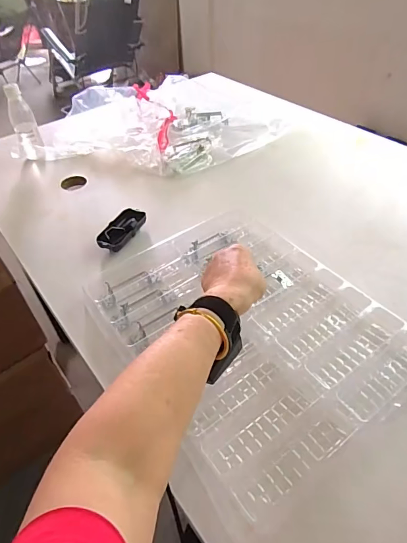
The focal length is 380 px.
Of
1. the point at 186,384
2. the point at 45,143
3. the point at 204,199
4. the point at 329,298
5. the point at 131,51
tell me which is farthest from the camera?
the point at 131,51

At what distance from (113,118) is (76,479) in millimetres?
956

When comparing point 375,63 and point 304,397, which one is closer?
point 304,397

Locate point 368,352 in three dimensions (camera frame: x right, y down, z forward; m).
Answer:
(0.228, 0.112, 0.520)

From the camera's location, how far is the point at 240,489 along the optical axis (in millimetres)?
414

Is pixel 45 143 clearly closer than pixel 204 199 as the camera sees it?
No

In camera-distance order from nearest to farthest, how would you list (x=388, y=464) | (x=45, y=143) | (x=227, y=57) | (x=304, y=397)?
(x=388, y=464)
(x=304, y=397)
(x=45, y=143)
(x=227, y=57)

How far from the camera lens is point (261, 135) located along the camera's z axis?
38.51 inches

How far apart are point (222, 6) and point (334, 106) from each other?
0.796m

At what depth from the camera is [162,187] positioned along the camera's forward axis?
2.768 ft

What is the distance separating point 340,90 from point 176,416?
188.3 centimetres

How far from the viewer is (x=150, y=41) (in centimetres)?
243.3

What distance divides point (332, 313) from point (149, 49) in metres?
2.481

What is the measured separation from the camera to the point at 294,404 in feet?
1.566

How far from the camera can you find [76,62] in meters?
2.315

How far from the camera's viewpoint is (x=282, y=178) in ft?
2.891

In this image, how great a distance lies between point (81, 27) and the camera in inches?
82.27

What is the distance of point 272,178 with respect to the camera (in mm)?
883

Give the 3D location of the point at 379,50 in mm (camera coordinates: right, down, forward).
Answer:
(746, -936, 1596)

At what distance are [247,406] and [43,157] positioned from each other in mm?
793

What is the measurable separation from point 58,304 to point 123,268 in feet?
0.413

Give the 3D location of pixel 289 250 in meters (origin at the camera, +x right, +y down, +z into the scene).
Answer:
(0.152, -0.037, 0.666)

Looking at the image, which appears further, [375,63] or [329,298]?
[375,63]
